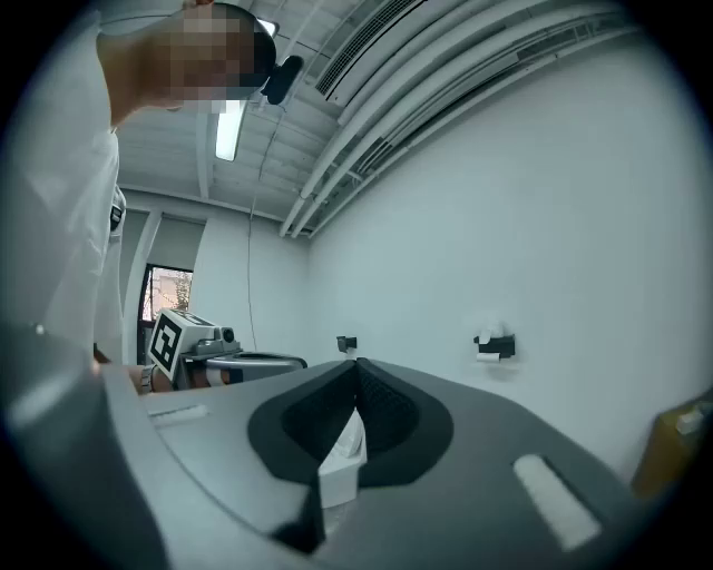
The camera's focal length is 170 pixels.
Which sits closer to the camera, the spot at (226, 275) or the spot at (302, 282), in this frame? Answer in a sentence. It's the spot at (226, 275).
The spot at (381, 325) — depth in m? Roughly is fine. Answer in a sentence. I'd say 1.3m.
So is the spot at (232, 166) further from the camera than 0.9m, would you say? yes
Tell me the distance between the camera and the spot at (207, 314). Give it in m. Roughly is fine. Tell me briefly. About 1.7m from the camera.
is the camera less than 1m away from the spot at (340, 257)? no
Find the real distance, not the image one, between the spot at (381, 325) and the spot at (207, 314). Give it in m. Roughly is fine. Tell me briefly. 2.1m or so.
